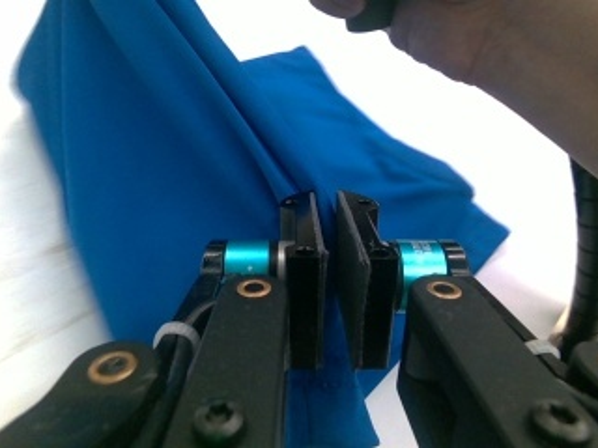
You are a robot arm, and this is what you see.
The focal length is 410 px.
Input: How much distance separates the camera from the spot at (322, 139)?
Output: The camera sees the spot at (322, 139) at a depth of 27.2 centimeters.
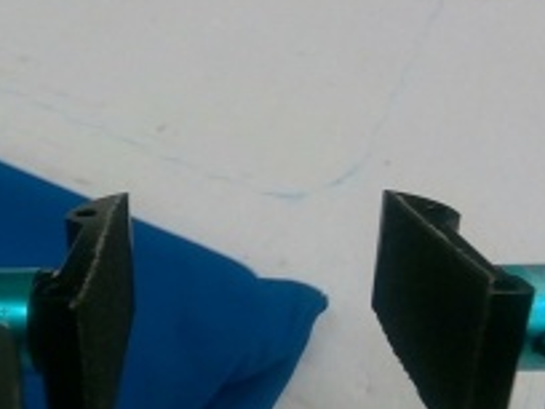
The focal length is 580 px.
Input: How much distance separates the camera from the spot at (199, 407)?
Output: The camera sees the spot at (199, 407) at a depth of 15.1 centimeters.
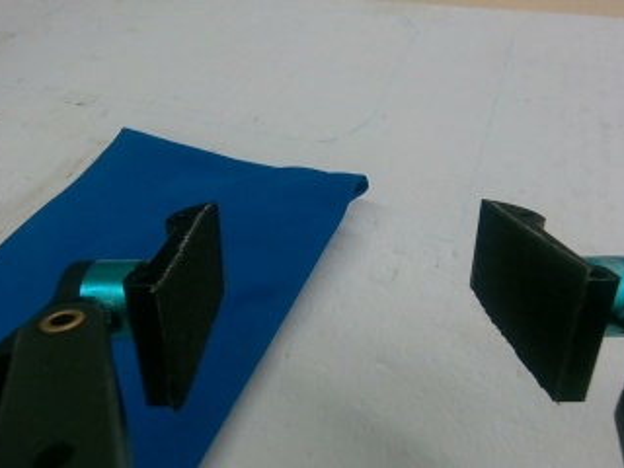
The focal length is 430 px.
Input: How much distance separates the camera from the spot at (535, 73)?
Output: The camera sees the spot at (535, 73) at a depth of 28.5 centimeters.
